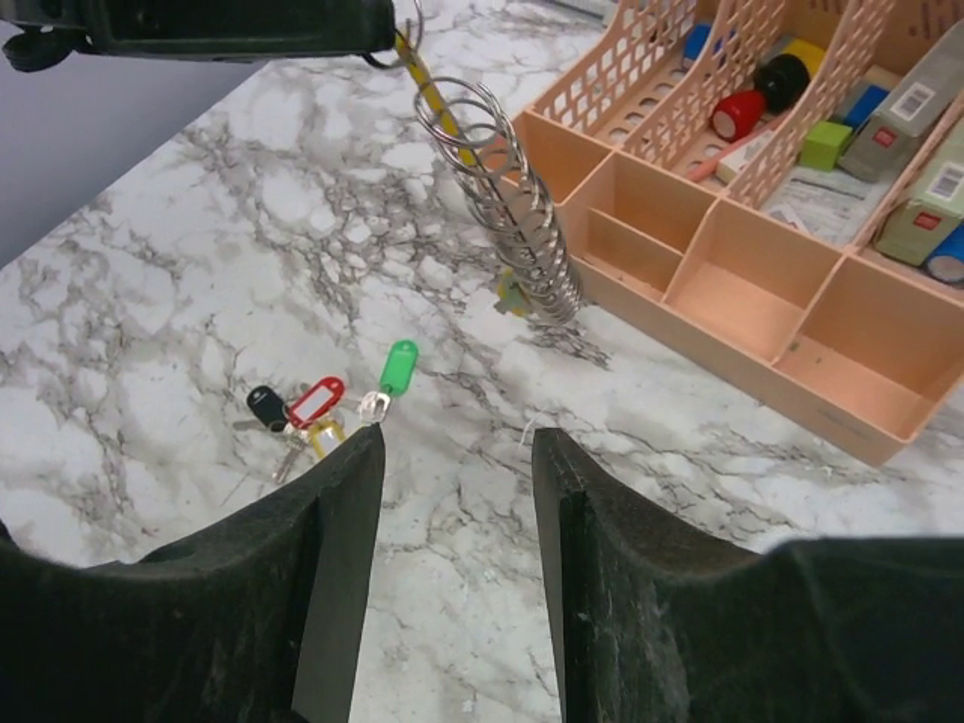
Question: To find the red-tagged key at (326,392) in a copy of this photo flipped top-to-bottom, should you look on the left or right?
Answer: left

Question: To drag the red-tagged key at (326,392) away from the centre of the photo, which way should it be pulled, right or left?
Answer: left

